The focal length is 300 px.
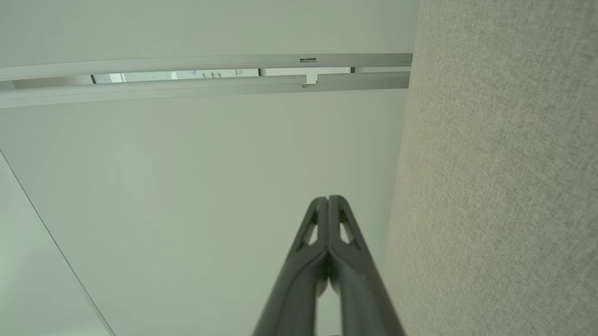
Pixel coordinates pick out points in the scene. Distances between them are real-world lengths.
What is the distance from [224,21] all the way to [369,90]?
345 millimetres

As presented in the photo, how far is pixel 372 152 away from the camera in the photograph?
77.5cm

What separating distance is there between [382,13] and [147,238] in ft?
2.850

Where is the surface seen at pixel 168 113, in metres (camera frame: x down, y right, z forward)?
(-0.128, -0.305, 0.736)

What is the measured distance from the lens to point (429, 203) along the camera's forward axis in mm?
318

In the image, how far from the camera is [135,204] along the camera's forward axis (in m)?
0.856

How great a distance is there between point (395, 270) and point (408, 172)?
16.6 cm

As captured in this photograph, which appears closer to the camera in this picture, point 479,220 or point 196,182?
point 479,220

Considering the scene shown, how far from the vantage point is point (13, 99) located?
2.351 ft

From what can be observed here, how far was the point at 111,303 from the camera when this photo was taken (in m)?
1.052

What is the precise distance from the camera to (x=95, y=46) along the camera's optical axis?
67.2 cm

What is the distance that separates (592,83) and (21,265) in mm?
1337

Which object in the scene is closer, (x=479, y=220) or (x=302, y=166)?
(x=479, y=220)

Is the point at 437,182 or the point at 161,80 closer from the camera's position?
the point at 437,182

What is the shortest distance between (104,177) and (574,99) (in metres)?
0.938

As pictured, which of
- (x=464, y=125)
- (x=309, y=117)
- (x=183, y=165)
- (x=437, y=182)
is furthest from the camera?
(x=183, y=165)

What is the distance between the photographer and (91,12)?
0.641 meters

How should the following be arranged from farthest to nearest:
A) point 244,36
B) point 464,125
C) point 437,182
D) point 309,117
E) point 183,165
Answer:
point 183,165, point 309,117, point 244,36, point 437,182, point 464,125

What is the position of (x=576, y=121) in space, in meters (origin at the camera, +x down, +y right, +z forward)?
(-0.023, 0.137, 0.138)

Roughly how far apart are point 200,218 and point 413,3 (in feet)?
2.475

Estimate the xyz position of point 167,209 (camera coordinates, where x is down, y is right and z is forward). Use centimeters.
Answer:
(11.9, -36.9, 86.7)

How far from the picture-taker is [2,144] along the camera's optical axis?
77.9 centimetres

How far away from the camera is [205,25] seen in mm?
651
